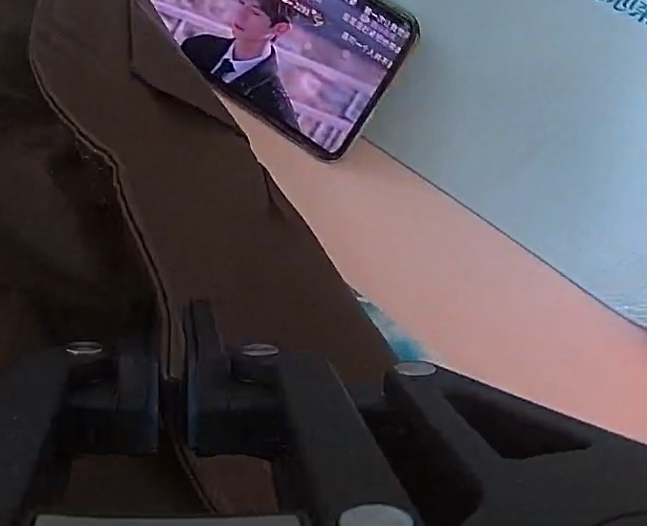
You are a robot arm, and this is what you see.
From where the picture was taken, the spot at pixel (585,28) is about 282 millimeters away.
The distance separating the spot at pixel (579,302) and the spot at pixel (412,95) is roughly 136 millimeters.
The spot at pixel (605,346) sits 338 millimeters from the camera.
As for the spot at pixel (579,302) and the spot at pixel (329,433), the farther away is the spot at pixel (579,302).
